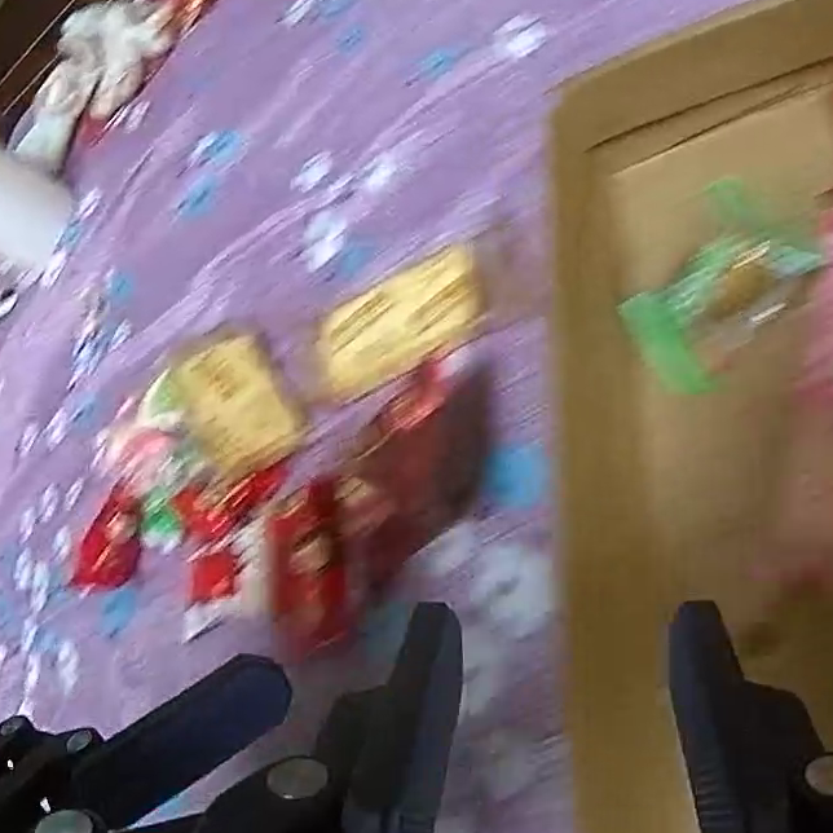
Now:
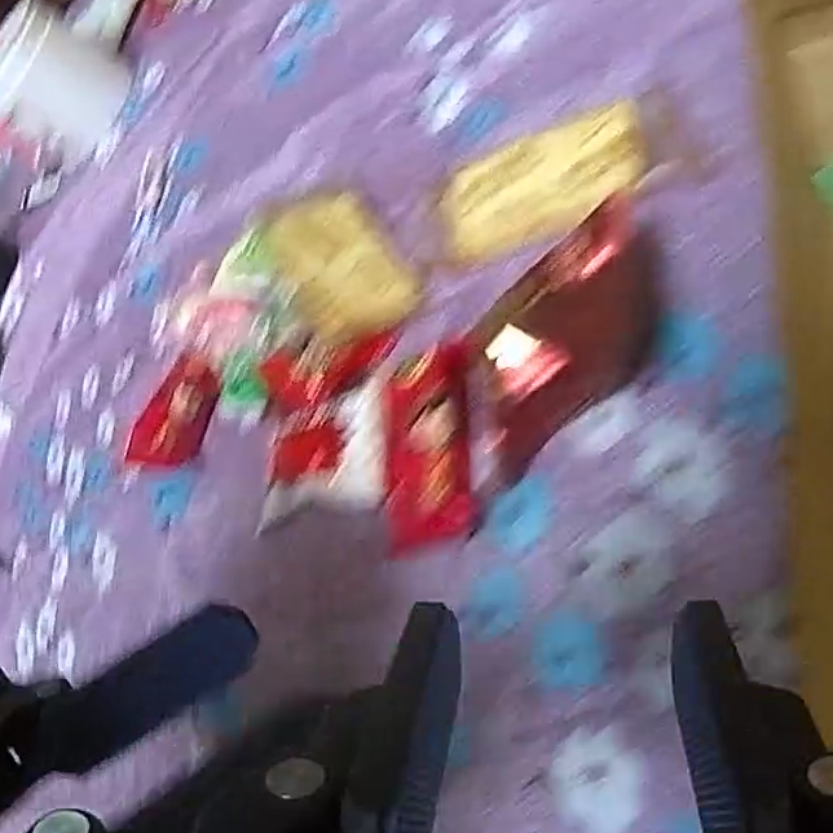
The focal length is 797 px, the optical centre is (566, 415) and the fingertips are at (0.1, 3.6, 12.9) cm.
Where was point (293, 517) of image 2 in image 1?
[209, 632]
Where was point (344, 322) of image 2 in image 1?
[239, 458]
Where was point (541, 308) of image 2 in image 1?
[380, 454]
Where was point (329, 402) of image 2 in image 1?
[228, 532]
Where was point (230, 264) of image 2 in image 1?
[151, 400]
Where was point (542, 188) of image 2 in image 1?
[396, 329]
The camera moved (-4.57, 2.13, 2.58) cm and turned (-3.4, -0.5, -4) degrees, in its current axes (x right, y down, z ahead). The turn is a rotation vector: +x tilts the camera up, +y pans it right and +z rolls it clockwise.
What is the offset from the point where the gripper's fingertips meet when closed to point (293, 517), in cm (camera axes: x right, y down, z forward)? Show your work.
Match in image 1: (209, 632)
Lens distortion: too large to triangulate
Depth by eye ≈ 25.8 cm
Right of the camera ≈ -9.3 cm
Down from the camera ≈ 3.5 cm
Offset = (right, down, depth) − fingertips = (-9.3, 3.5, 25.8) − (0.1, 3.6, 12.9) = (-9.4, -0.1, 12.9) cm
Is that point where the fingertips would close? no
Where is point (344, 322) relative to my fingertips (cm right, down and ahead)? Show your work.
Match in image 1: (239, 458)
Lens distortion: too large to triangulate
Depth by eye ≈ 24.6 cm
Right of the camera ≈ -7.1 cm
Down from the camera ≈ -3.0 cm
Offset = (right, down, depth) − fingertips = (-7.1, -3.0, 24.6) − (0.1, 3.6, 12.9) = (-7.2, -6.6, 11.7) cm
Is that point where the fingertips would close? no
